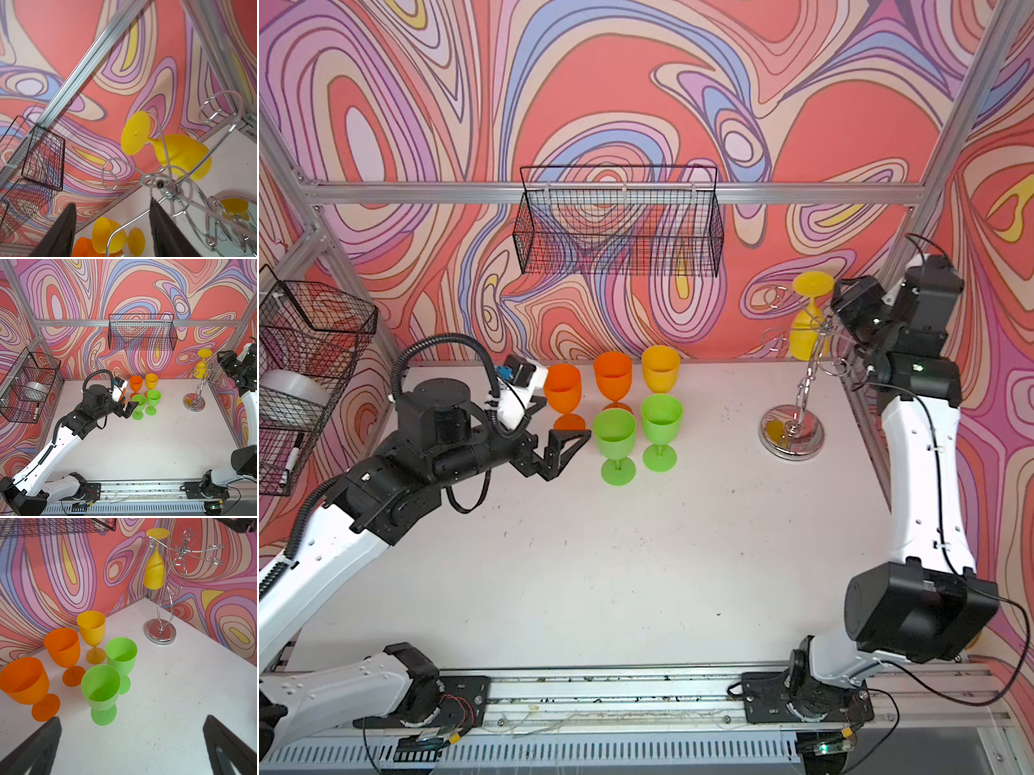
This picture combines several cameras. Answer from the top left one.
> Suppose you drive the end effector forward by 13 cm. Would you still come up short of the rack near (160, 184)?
No
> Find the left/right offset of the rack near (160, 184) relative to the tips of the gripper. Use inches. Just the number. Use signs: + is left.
-2.4
